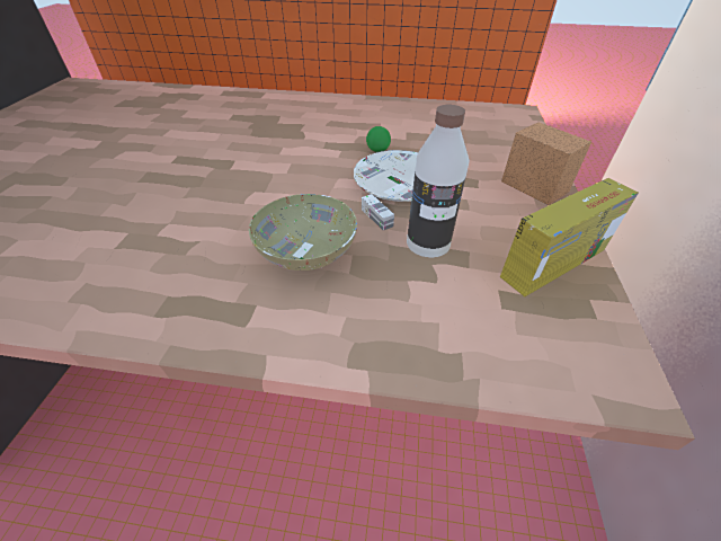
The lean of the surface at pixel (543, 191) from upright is 0 degrees.
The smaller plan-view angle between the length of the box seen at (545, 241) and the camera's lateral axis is 32 degrees.
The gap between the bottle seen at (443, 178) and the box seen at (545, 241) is 8 cm.
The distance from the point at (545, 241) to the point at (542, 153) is 23 cm.
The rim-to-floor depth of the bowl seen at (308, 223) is 5 cm.
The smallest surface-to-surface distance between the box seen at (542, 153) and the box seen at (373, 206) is 23 cm.
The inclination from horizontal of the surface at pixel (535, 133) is 1 degree.
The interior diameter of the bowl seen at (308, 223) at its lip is 13 cm.
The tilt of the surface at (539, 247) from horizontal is 90 degrees.
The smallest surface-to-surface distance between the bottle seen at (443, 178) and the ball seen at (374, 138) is 22 cm.
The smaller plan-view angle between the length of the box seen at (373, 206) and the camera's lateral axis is 59 degrees.
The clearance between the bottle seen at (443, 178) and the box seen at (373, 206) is 3 cm.
